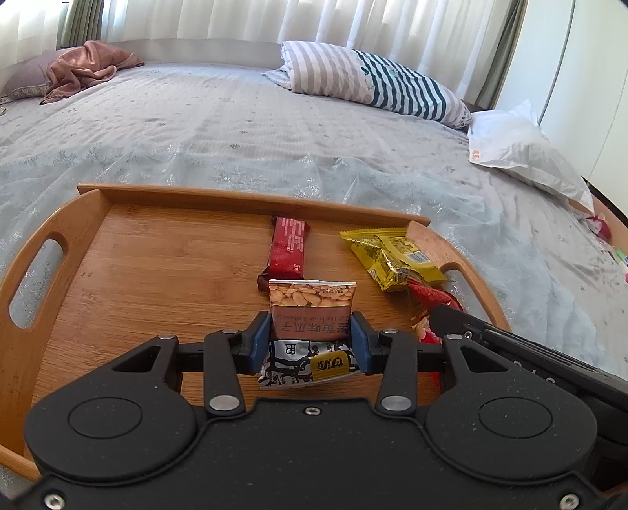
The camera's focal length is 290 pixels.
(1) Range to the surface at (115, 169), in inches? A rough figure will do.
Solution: 10
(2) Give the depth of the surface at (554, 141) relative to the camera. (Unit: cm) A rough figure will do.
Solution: 92
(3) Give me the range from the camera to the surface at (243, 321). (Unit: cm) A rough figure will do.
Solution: 18
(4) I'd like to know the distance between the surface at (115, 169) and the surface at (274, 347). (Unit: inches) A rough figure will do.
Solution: 11
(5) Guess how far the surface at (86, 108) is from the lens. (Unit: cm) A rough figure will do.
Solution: 46
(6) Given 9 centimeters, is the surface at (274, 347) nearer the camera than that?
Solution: no
